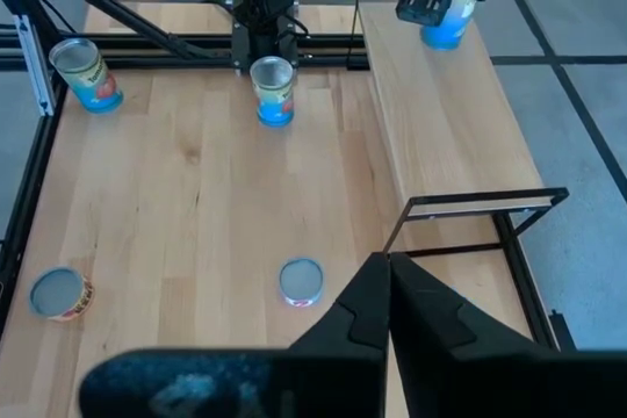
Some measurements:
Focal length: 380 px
width across the silver lid seen at (271,70) (centimetres):
6.8
the blue-labelled can seen at (74,57) grasp width (centimetres):
6.4
distance the silver lid seen at (271,70) to the blue-labelled can seen at (74,57) (centimetres):
30.3
